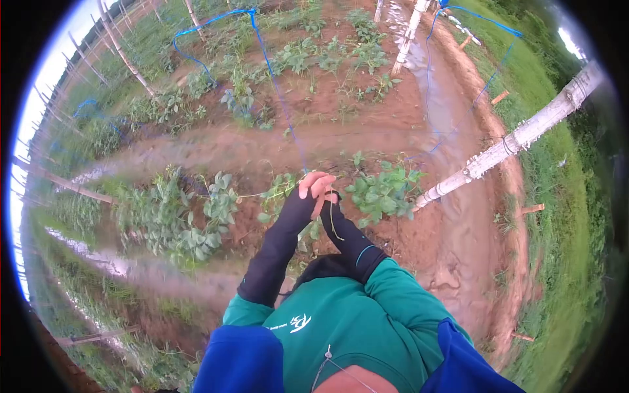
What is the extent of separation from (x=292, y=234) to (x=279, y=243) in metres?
0.033

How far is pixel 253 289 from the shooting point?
350 mm

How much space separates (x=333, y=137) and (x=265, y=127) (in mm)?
532

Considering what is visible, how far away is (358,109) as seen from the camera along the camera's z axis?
146.9cm

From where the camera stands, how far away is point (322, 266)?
20.61 inches

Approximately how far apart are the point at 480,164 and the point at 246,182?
53.80 inches

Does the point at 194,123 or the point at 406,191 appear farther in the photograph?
the point at 194,123

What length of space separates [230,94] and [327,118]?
2.735ft

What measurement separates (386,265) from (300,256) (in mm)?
903

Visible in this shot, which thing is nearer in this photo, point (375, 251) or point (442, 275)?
point (375, 251)

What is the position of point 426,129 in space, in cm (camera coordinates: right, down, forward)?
(94.0, -62.7, 152.0)

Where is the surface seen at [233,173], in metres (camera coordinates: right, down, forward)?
(-0.642, -0.205, 1.408)

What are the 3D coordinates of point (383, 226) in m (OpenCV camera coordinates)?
(0.395, 0.158, 1.205)

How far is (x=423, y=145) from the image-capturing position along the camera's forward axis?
1.452 meters

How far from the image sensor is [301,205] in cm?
38.2

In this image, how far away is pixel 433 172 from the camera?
4.396ft

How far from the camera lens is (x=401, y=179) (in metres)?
0.837

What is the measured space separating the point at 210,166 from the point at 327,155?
953mm

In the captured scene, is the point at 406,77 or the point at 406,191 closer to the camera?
the point at 406,191

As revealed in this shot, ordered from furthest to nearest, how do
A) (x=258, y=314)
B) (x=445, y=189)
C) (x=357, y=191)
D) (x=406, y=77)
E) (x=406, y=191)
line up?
(x=406, y=77), (x=406, y=191), (x=357, y=191), (x=445, y=189), (x=258, y=314)

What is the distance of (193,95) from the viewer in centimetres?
141.5

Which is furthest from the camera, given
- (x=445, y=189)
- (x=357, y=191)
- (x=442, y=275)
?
(x=442, y=275)

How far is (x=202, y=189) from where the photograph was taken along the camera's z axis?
1333 mm
